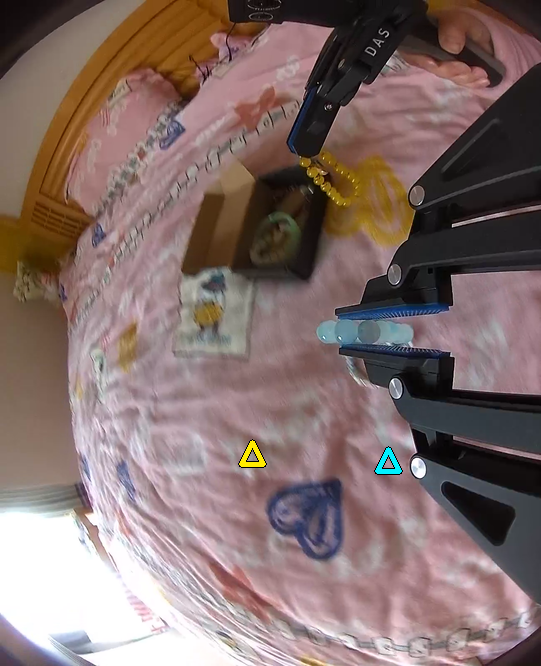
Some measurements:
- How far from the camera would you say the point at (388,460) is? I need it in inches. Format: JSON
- {"estimate_in": 8.7}
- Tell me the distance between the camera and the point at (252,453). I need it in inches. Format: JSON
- {"estimate_in": 11.8}
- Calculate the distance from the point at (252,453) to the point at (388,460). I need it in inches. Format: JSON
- {"estimate_in": 6.5}
